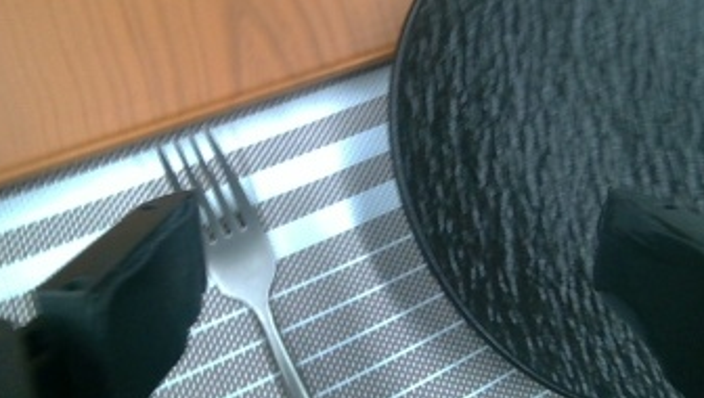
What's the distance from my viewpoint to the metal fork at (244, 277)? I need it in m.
0.167
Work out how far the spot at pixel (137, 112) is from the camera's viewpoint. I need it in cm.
17.0
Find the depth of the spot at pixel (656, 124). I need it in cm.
19.5
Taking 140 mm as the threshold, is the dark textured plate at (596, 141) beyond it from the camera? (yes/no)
Yes.
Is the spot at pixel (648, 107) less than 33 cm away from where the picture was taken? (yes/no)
Yes.
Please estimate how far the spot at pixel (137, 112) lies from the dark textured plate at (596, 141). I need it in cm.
18.4
